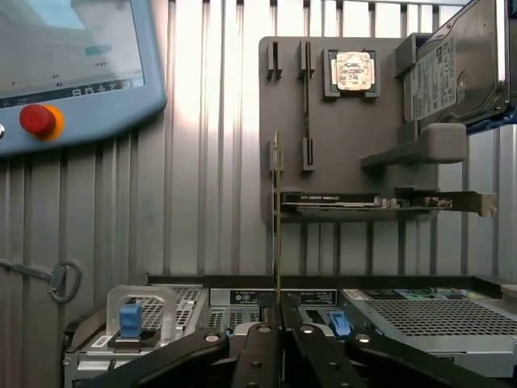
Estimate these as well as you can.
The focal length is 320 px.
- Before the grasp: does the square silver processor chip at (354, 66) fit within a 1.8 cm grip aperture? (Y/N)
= N
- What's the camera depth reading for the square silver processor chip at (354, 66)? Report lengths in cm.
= 35.7
